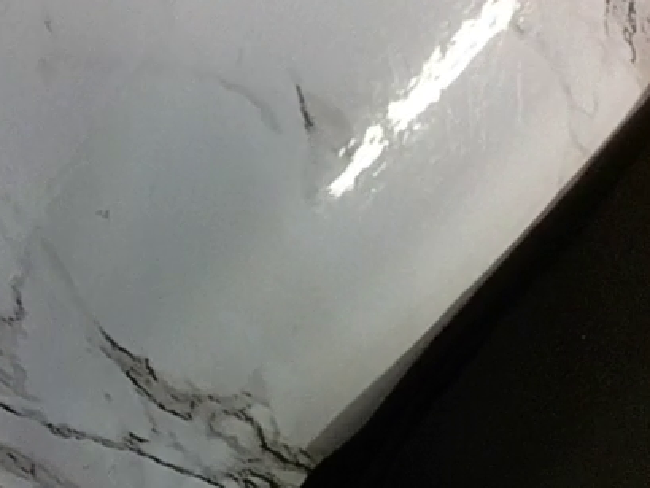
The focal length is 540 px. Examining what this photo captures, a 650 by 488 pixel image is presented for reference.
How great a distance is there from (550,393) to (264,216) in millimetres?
67

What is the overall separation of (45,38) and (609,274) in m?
0.10

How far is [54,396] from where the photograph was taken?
0.09 meters

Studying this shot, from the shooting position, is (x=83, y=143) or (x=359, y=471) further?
(x=359, y=471)

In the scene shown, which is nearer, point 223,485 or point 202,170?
point 202,170

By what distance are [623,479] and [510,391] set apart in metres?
0.05

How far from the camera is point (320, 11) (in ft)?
0.24

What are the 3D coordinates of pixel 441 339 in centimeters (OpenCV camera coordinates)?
(2.1, 1.7, 9.2)

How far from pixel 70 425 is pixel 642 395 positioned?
0.392ft

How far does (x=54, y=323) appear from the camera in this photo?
0.08 metres

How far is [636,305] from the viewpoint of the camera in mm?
96

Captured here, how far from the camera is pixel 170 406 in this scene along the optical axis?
0.294ft

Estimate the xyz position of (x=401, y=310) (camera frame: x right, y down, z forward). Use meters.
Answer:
(0.013, 0.011, 0.089)

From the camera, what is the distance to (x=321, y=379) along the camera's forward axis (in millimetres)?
92

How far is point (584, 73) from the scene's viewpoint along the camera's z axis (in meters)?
0.08

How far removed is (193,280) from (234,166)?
19 mm

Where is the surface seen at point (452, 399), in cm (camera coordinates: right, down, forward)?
(2.4, 2.9, 9.6)

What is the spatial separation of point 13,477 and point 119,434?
29 mm

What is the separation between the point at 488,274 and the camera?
3.53 inches

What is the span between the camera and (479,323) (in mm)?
92

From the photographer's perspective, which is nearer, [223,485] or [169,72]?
[169,72]
